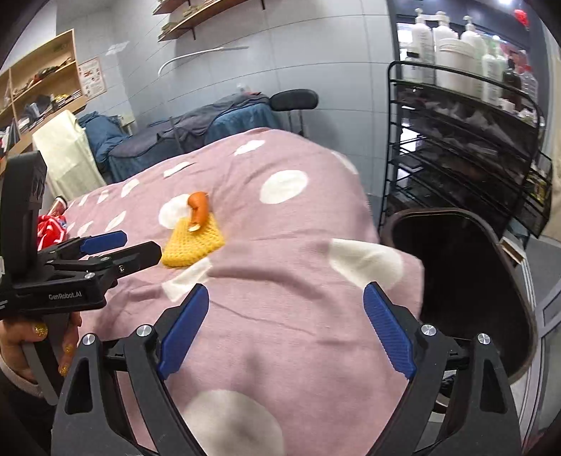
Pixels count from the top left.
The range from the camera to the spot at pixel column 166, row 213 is 34.6 centimetres.
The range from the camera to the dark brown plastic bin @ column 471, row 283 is 27.6 centimetres.
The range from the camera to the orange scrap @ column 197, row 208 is 31.6 centimetres.
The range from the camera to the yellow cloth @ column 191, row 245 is 28.8 centimetres.
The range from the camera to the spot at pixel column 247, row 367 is 12.2 centimetres.
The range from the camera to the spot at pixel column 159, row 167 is 53.8 centimetres.
